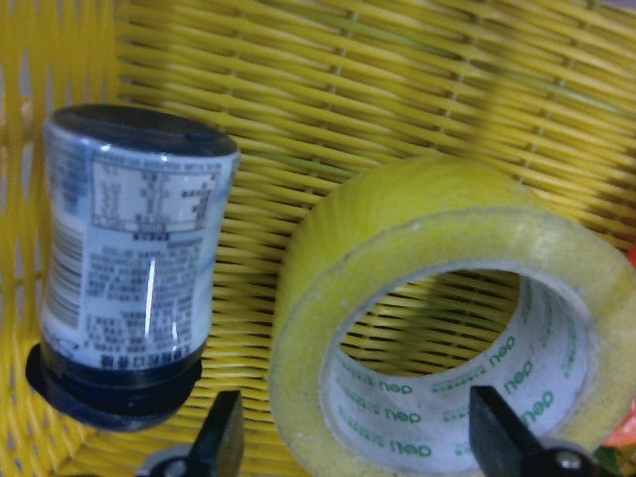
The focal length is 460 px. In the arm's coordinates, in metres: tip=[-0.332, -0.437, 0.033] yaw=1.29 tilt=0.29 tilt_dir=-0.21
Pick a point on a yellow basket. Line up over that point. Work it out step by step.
Yellow basket: pixel (417, 89)
Spot straight below the gripper: (355, 408)
Offset right in the picture ≈ 0.022 m
Offset up in the picture ≈ 0.103 m
Picture right, in the arm's axes = (cos(yaw), sin(yaw)) = (cos(1.29), sin(1.29)) = (0.277, 0.961)
Picture up, in the arm's axes = (-sin(yaw), cos(yaw)) = (-0.961, 0.277)
Move = offset right · picture right + offset up · picture up = 0.022 · (0.277, 0.961) + 0.103 · (-0.961, 0.277) = (-0.093, 0.050) m
Goal = tip + move = (-0.332, -0.437) + (-0.093, 0.050) = (-0.425, -0.387) m
Length of the move = √((-0.093)² + 0.050²) = 0.106 m
Lined up already (within 0.02 m)? 0.106 ≥ 0.02, so no
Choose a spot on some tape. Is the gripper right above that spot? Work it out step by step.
Tape: pixel (398, 214)
Spot straight below the gripper: (355, 408)
Offset right in the picture ≈ 0.009 m
Offset up in the picture ≈ 0.076 m
Picture right, in the arm's axes = (cos(yaw), sin(yaw)) = (cos(1.29), sin(1.29)) = (0.277, 0.961)
Picture up, in the arm's axes = (-sin(yaw), cos(yaw)) = (-0.961, 0.277)
Move = offset right · picture right + offset up · picture up = 0.009 · (0.277, 0.961) + 0.076 · (-0.961, 0.277) = (-0.071, 0.030) m
Goal = tip + move = (-0.332, -0.437) + (-0.071, 0.030) = (-0.403, -0.407) m
Length of the move = √((-0.071)² + 0.030²) = 0.077 m
Lined up (within 0.02 m)? 0.077 ≥ 0.02, so no
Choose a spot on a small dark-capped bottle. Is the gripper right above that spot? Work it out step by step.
Small dark-capped bottle: pixel (129, 268)
Spot straight below the gripper: (355, 408)
Offset right in the picture ≈ -0.060 m
Offset up in the picture ≈ 0.064 m
Picture right, in the arm's axes = (cos(yaw), sin(yaw)) = (cos(1.29), sin(1.29)) = (0.277, 0.961)
Picture up, in the arm's axes = (-sin(yaw), cos(yaw)) = (-0.961, 0.277)
Move = offset right · picture right + offset up · picture up = -0.060 · (0.277, 0.961) + 0.064 · (-0.961, 0.277) = (-0.078, -0.040) m
Goal = tip + move = (-0.332, -0.437) + (-0.078, -0.040) = (-0.410, -0.477) m
Length of the move = √((-0.078)² + (-0.040)²) = 0.088 m
Lined up (within 0.02 m)? 0.088 ≥ 0.02, so no
